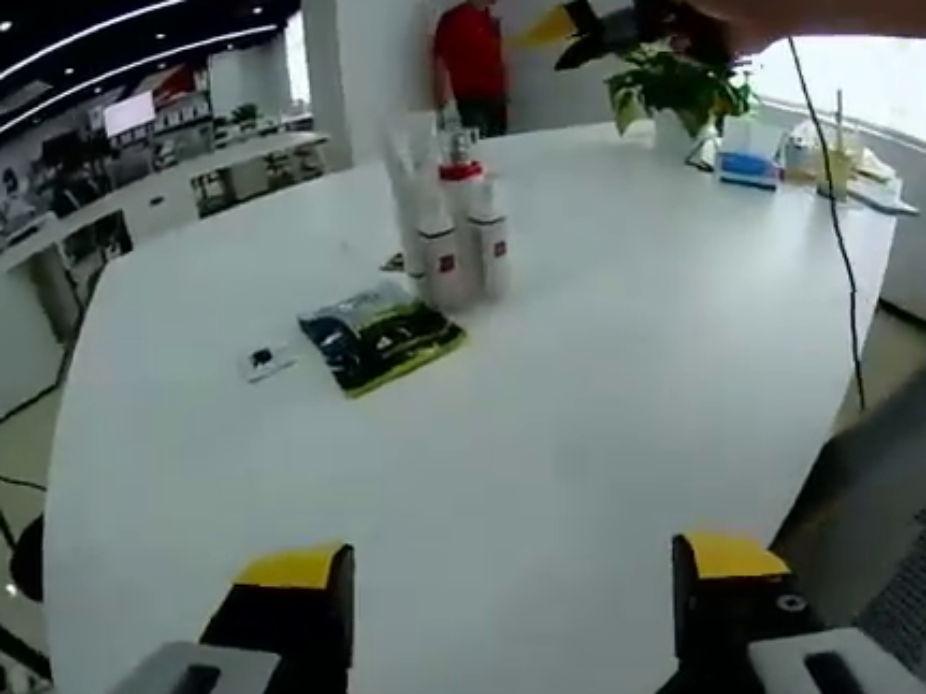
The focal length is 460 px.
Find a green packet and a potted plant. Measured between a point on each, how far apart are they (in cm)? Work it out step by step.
Green packet: at (372, 336), depth ≈ 38.6 cm
Potted plant: at (664, 82), depth ≈ 94.5 cm
Difference across the image ≈ 80.8 cm
Depth difference = 94.5 − 38.6 = 55.9 cm
Distance = √(difference across the image² + depth difference²) = √(80.8² + 55.9²) = 98.3 cm
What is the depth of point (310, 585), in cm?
8.2
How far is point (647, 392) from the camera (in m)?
0.316
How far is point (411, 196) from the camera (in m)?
0.382
